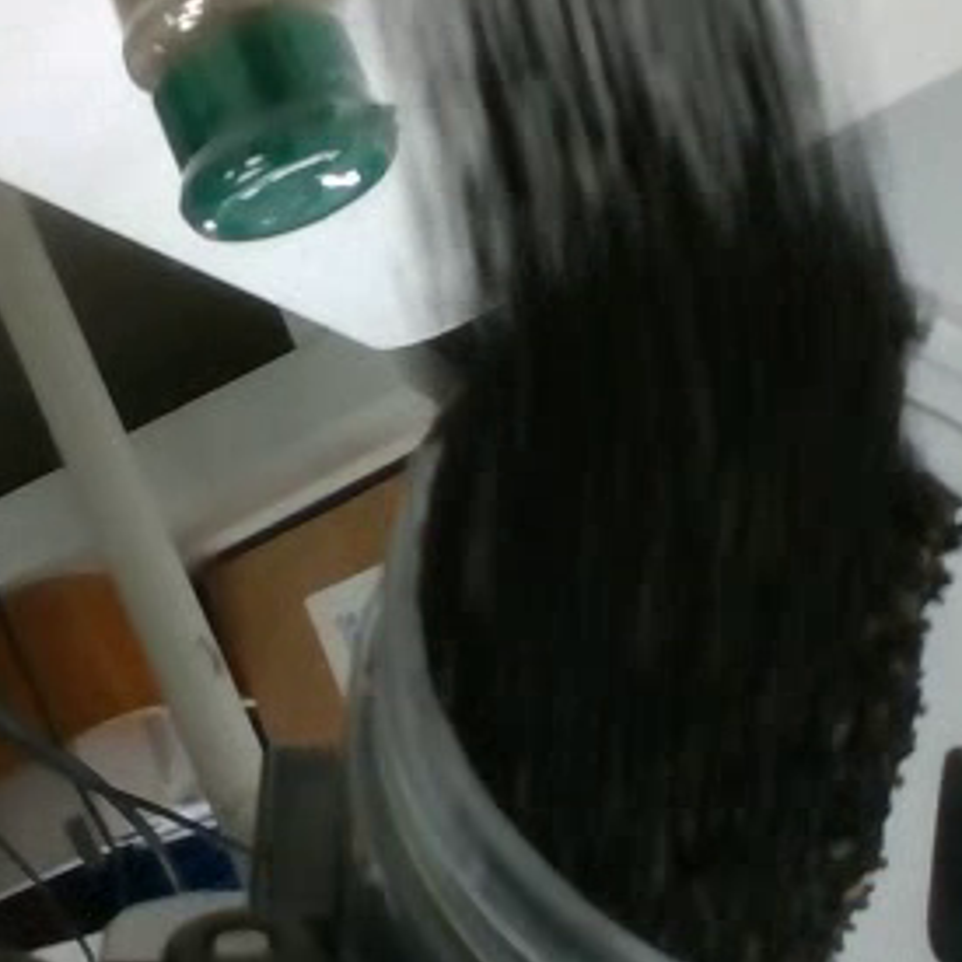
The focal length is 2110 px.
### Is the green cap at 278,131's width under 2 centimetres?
No.

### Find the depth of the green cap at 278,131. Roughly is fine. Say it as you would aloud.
Thirty-two centimetres.

